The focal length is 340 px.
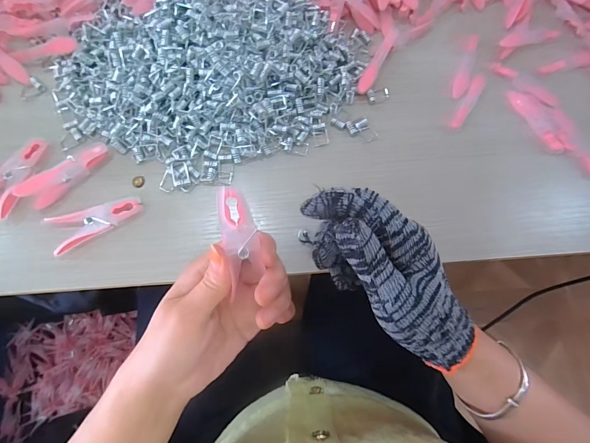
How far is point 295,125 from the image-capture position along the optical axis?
330mm

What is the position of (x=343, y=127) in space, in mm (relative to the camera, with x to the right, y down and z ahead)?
(48, -93, 337)

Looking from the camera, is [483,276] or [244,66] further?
[483,276]

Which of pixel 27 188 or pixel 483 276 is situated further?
pixel 483 276

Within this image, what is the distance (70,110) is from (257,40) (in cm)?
19.0

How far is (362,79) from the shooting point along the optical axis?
34.4cm

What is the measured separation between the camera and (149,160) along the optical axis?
1.067 feet

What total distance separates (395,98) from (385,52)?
48 mm

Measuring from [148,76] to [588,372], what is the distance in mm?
1328

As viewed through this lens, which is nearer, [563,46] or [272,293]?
[272,293]

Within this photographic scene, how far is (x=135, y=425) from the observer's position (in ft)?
0.769

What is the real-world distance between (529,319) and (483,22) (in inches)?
36.39

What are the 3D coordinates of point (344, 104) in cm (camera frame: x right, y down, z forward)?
(5.0, -11.8, 34.5)

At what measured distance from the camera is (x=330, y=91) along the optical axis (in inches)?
13.49

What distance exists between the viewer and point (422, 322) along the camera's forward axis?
21.6cm

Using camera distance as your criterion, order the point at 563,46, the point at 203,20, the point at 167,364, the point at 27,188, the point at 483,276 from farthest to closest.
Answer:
the point at 483,276 > the point at 563,46 > the point at 203,20 > the point at 27,188 > the point at 167,364

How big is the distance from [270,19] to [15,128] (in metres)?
0.269

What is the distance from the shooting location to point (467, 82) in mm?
356

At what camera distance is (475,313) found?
113.0cm

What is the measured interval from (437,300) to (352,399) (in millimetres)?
182

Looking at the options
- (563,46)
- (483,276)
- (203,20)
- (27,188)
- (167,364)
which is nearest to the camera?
(167,364)

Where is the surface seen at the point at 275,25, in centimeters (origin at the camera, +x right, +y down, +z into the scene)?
(-1.8, -18.4, 32.2)

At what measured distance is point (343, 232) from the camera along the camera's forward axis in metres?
0.205
